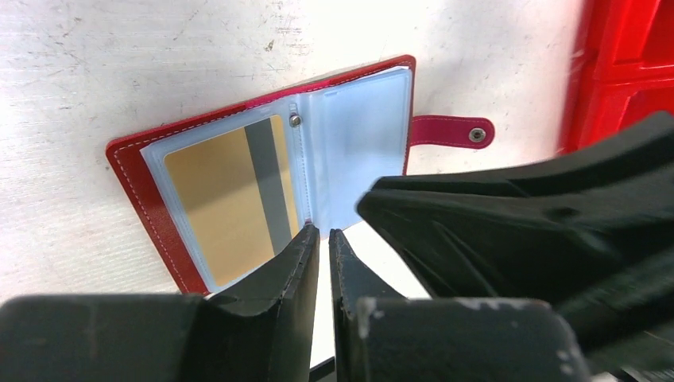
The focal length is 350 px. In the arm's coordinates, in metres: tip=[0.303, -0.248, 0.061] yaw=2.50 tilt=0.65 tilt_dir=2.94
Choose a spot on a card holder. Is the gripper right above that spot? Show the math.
Card holder: at (263, 167)
Going straight down, the gripper lands at: (277, 185)
Error right in the image: about -0.005 m
Error up in the image: about 0.012 m
Image right, in the arm's axes = (cos(yaw), sin(yaw)) = (cos(2.50), sin(2.50)) = (-0.801, 0.598)
Image up, in the arm's axes = (-sin(yaw), cos(yaw)) = (-0.598, -0.801)
Move = error right * image right + error up * image up = -0.005 * (-0.801, 0.598) + 0.012 * (-0.598, -0.801) = (-0.003, -0.013) m
New position = tip + move = (0.303, -0.248) + (-0.003, -0.013) = (0.300, -0.261) m
Distance to move = sqrt((-0.003)^2 + (-0.013)^2) = 0.013 m
Lined up (within 0.02 m)? 0.013 < 0.02, so yes
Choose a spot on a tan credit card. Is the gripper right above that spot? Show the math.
Tan credit card: at (228, 171)
Going straight down, the gripper lands at: (277, 185)
Error right in the image: about -0.023 m
Error up in the image: about 0.016 m
Image right, in the arm's axes = (cos(yaw), sin(yaw)) = (cos(2.50), sin(2.50)) = (-0.801, 0.598)
Image up, in the arm's axes = (-sin(yaw), cos(yaw)) = (-0.598, -0.801)
Move = error right * image right + error up * image up = -0.023 * (-0.801, 0.598) + 0.016 * (-0.598, -0.801) = (0.009, -0.027) m
New position = tip + move = (0.303, -0.248) + (0.009, -0.027) = (0.312, -0.275) m
Distance to move = sqrt(0.009^2 + (-0.027)^2) = 0.028 m
Lined up (within 0.02 m)? 0.028 >= 0.02, so no
